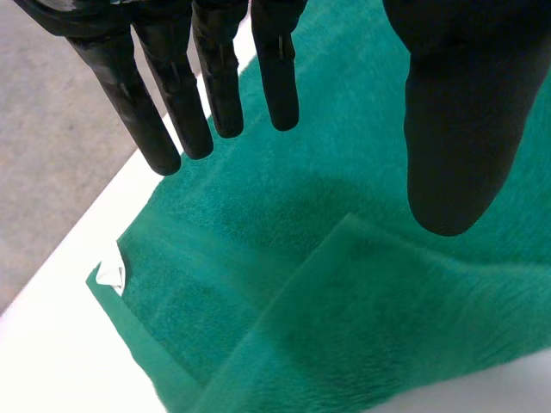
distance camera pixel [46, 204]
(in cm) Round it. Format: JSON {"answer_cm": 55}
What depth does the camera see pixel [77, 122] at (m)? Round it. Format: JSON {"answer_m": 0.55}
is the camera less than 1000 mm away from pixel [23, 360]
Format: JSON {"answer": true}
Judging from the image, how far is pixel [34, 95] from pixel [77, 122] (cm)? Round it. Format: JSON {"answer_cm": 7}
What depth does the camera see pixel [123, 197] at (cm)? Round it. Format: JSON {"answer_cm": 54}
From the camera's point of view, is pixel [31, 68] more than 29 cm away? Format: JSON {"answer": true}
